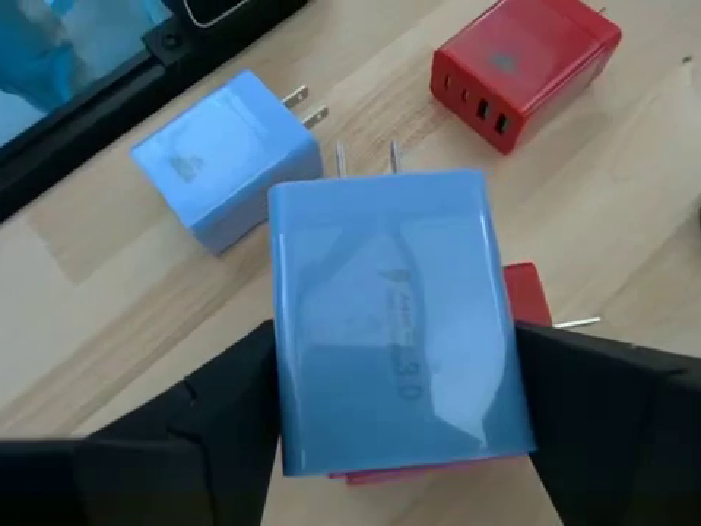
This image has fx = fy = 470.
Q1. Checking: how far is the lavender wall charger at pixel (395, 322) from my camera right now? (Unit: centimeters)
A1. 8.4

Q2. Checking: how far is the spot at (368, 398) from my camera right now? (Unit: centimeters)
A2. 8.0

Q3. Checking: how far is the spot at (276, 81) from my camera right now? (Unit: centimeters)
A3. 21.3

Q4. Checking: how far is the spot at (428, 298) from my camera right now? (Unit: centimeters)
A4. 8.5

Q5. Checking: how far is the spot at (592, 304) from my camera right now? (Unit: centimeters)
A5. 17.0

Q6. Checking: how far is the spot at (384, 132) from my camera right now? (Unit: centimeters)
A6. 20.0

